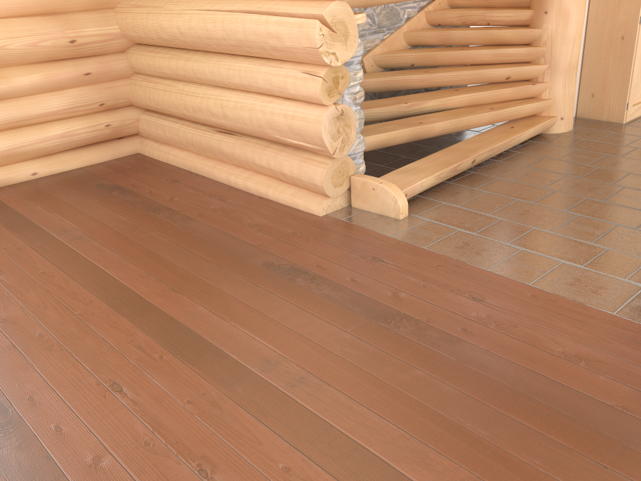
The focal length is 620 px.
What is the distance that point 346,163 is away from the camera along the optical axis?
5.05m

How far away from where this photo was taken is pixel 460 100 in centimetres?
640

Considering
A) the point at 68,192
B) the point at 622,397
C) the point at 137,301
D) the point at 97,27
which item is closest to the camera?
the point at 622,397

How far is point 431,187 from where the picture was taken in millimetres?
5541

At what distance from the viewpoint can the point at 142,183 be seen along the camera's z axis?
6075mm

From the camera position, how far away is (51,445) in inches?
108

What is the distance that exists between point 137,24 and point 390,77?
258 cm

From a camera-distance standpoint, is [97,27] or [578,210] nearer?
[578,210]

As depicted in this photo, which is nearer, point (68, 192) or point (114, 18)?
point (68, 192)

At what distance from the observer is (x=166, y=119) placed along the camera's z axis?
6697mm

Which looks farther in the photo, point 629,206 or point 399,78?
point 399,78

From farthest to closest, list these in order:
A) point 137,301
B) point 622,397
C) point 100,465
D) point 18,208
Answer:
point 18,208
point 137,301
point 622,397
point 100,465

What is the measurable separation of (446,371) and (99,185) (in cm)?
426

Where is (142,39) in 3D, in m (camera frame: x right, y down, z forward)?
(-1.80, -2.04, 6.30)

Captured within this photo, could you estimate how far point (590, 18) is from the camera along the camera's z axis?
709cm

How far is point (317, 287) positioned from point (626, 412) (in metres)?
1.88

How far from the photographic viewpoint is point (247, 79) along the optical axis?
5.27m

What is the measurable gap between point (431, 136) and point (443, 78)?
951 mm

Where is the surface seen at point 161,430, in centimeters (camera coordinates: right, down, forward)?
(-72, 86, 281)

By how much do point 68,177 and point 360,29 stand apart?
3445 millimetres

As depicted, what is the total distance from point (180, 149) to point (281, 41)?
7.52 ft

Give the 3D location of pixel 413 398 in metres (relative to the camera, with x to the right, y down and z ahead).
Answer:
(0.44, 0.74, 2.92)

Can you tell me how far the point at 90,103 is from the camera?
6.62 meters
